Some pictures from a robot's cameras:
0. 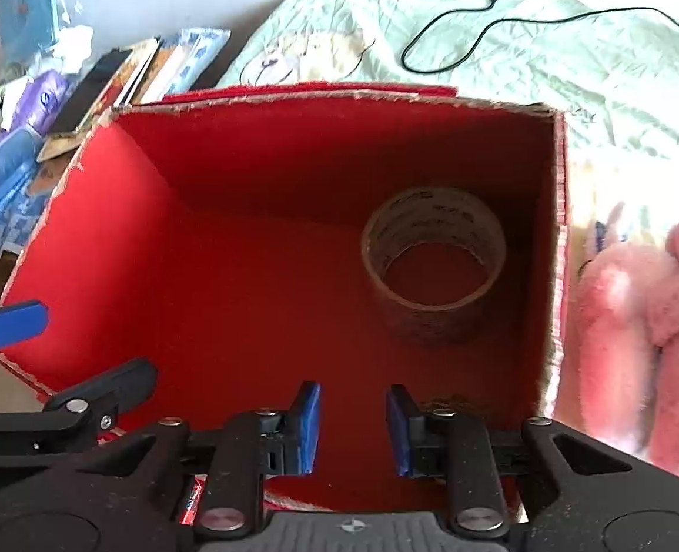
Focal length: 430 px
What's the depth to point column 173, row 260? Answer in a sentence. The camera is separated from point column 173, row 260 by 31.2 cm.
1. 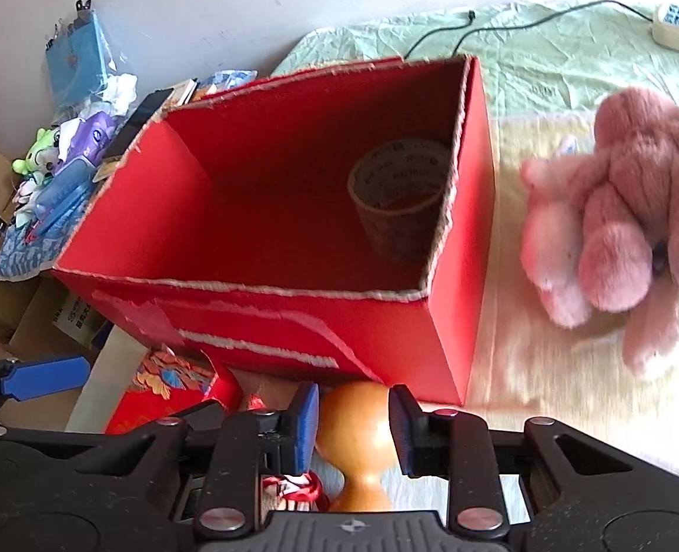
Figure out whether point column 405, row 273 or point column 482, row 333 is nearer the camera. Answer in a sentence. Between point column 482, row 333 and point column 405, row 273, the one closer to the camera is point column 482, row 333.
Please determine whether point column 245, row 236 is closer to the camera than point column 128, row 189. No
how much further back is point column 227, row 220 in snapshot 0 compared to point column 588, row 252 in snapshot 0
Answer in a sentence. From the camera, point column 227, row 220 in snapshot 0 is more distant than point column 588, row 252 in snapshot 0 by 7.2 cm.
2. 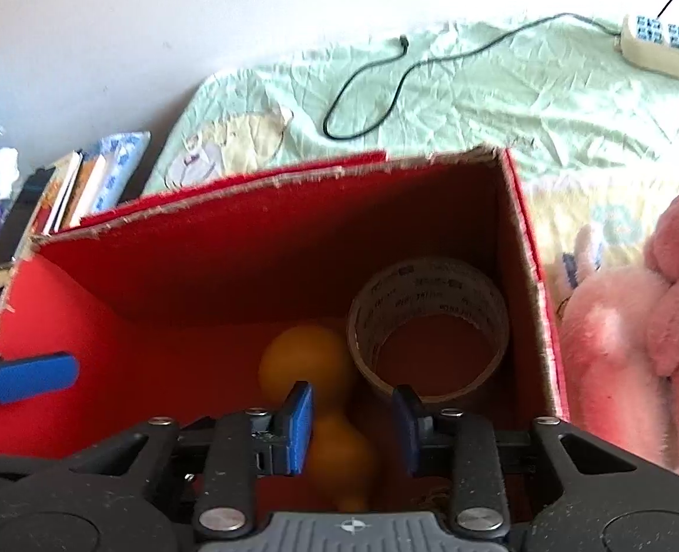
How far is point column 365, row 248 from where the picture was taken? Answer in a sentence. From the lens, point column 365, row 248 is about 21.7 cm away.
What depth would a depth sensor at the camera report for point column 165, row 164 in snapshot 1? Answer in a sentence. The estimated depth of point column 165, row 164 in snapshot 1 from the camera is 36.5 cm.
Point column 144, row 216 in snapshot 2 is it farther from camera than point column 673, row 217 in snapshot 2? Yes
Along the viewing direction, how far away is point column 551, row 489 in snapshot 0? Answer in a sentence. Measured from the camera, point column 551, row 489 in snapshot 0 is 6.2 cm away.
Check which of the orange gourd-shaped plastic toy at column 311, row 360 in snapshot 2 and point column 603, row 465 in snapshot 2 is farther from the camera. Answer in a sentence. Depth comparison of the orange gourd-shaped plastic toy at column 311, row 360 in snapshot 2 and point column 603, row 465 in snapshot 2: the farther is the orange gourd-shaped plastic toy at column 311, row 360 in snapshot 2.
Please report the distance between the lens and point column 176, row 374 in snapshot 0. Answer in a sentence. From the lens, point column 176, row 374 in snapshot 0 is about 27.2 cm away.
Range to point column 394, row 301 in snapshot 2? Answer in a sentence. The z-distance from the camera to point column 394, row 301 in snapshot 2 is 23.2 cm.
